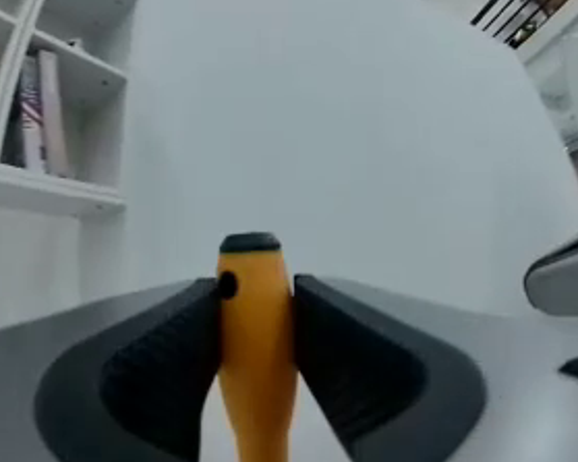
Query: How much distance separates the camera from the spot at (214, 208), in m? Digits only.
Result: 0.869
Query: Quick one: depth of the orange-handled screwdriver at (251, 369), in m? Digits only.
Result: 0.107
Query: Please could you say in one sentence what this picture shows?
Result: The picture shows a close view of a gripper's dark fingers holding an orange, black-tipped tool handle in front of a pale surface, with white shelves to one side.
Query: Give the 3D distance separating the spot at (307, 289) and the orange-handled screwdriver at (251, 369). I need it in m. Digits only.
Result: 0.034
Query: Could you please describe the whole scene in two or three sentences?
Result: A gripper with two dark fingers is holding an orange handle with a black end, which looks like that of a screwdriver. Behind it is a large, plain, pale surface. White shelves holding a few books are at the upper left, and part of a grey object shows at the right edge.
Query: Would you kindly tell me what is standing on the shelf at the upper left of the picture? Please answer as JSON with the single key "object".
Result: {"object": "books"}
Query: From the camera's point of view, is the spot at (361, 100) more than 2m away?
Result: no
